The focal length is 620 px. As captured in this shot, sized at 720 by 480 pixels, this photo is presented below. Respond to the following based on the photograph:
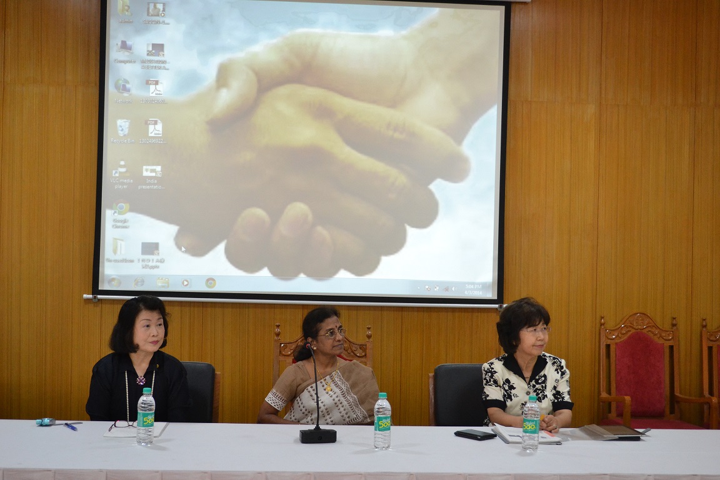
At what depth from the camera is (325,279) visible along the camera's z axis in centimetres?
405

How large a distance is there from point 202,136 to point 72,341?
62.3 inches

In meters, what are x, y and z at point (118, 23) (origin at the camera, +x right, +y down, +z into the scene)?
(-1.54, -1.38, 3.97)

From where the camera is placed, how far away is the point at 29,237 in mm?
4051

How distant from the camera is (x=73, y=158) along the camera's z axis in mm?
4059

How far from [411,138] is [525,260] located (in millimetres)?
1135

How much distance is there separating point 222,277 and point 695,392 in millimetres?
3311

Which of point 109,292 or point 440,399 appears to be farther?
point 109,292

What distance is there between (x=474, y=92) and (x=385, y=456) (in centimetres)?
273

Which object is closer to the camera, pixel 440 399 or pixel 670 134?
pixel 440 399

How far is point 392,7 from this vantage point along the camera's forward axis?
4090mm

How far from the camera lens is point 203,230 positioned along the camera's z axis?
13.1 ft

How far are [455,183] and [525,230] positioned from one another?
59cm

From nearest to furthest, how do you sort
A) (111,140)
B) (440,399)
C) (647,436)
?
(647,436)
(440,399)
(111,140)

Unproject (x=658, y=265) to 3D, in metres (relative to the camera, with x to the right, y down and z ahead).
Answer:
(2.06, 0.17, 4.29)

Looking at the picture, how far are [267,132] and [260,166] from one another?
223 mm

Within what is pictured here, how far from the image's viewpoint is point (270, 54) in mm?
4039

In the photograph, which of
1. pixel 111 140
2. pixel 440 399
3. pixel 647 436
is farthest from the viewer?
pixel 111 140

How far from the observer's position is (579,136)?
14.0 feet

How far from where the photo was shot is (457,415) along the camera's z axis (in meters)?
2.92

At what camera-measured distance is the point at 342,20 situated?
4.07 meters

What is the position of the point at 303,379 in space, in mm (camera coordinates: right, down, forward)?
(-267, 658, 2934)
